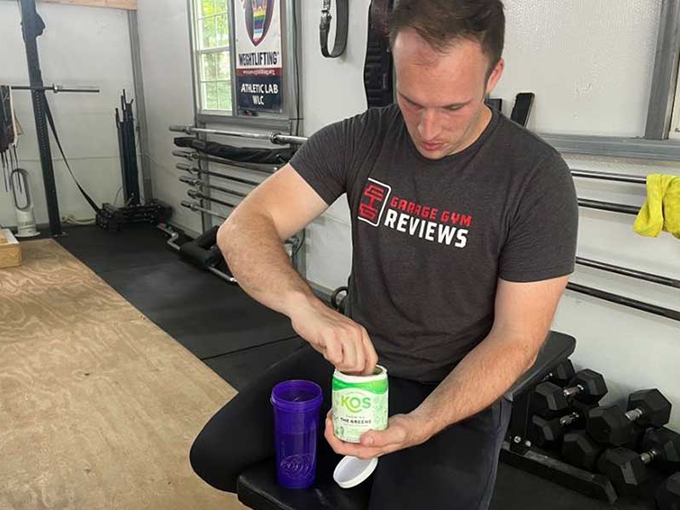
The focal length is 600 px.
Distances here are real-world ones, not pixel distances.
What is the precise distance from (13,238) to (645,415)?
407cm

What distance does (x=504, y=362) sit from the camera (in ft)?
3.61

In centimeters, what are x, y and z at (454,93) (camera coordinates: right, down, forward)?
(21, -29, 108)

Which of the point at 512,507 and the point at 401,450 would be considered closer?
the point at 401,450

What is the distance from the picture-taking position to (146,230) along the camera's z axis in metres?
5.20

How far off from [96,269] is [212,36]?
1823 millimetres

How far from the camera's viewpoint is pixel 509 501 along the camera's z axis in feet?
5.96

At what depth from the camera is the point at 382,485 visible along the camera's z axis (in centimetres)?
102

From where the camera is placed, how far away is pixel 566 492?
6.11 feet

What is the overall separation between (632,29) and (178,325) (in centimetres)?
241

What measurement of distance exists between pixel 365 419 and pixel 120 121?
4.91 metres

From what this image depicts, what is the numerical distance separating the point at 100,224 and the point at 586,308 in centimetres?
438

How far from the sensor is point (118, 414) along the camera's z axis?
7.36ft

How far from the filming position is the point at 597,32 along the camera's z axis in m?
1.94

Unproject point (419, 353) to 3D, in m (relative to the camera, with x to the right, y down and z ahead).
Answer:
(0.17, 0.21, 1.28)

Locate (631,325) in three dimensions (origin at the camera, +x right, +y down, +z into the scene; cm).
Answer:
(100, 24, 204)

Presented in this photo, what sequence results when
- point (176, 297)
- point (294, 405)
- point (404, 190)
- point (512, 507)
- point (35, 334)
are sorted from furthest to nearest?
point (176, 297) → point (35, 334) → point (512, 507) → point (404, 190) → point (294, 405)

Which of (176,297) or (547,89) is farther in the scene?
(176,297)

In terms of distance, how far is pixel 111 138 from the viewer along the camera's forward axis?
5480mm

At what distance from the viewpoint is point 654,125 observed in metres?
1.84

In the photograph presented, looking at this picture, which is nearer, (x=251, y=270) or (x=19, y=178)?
(x=251, y=270)

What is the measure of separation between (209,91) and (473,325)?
147 inches

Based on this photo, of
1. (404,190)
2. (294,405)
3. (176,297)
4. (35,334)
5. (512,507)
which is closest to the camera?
(294,405)
